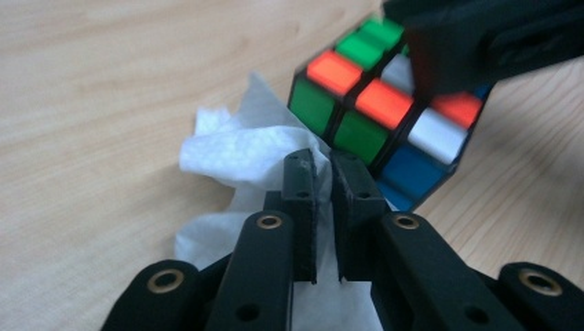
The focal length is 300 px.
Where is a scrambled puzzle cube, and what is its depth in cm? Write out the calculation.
Location: (353, 102)
Opposite edges: (333, 46), (457, 162)
Size in the image = √((457 - 333)² + (162 - 46)²) = 170 px
Real size ≈ 5.6 cm
Distance from the camera = focal length × real size / size in the image = 300 × 5.6 / 170 = 9.9 cm
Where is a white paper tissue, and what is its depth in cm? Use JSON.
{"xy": [236, 149], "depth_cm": 9.3}
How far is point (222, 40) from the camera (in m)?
0.19
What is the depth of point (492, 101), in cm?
20.4
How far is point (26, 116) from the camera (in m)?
0.13
